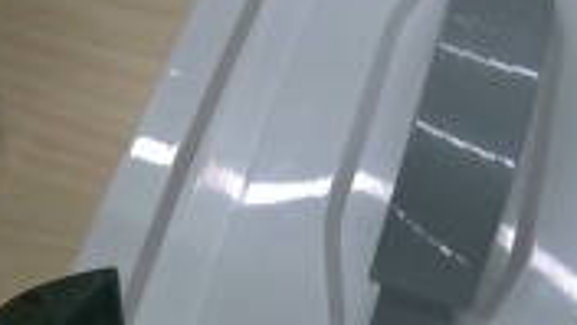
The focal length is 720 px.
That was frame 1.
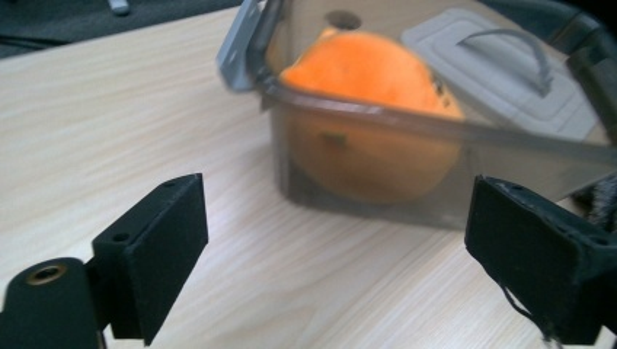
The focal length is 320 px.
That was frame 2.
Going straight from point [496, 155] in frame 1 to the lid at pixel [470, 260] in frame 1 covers 0.9 inches.
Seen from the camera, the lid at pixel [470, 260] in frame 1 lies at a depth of 6.0 inches.
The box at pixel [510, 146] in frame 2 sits 6.1 inches from the camera.
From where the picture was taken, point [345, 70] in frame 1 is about 8.7 inches away.
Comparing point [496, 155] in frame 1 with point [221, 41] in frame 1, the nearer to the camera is point [496, 155] in frame 1.
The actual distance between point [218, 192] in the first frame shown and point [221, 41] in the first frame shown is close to 2.1 inches.
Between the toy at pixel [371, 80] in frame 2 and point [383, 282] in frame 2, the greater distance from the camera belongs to point [383, 282] in frame 2.
